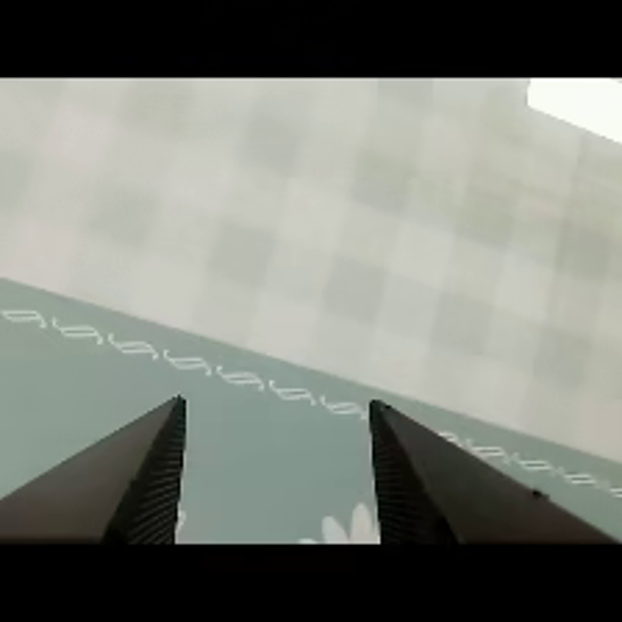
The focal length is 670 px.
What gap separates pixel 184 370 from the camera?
1.347ft

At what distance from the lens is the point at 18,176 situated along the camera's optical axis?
1.326 ft

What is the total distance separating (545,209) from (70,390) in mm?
340

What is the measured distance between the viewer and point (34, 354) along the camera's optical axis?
1.294 ft

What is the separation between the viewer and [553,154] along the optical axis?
0.474 m

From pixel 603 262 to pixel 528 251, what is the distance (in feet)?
0.191

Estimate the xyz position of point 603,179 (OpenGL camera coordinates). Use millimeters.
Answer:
(226, 103, -480)

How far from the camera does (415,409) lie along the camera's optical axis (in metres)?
0.439

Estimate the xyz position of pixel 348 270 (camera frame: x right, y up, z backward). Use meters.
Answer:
(0.038, 0.034, -0.439)

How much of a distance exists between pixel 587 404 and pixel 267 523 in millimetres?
236

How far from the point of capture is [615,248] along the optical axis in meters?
0.477

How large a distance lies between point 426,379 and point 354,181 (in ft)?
0.459

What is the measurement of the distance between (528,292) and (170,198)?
0.823ft

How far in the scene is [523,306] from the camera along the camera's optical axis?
18.11 inches

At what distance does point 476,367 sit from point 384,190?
135 mm

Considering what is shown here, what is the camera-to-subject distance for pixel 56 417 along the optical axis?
1.287 feet

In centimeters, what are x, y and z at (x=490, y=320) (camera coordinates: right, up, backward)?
(13.6, 0.1, -45.5)

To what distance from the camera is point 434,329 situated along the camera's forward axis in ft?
1.465
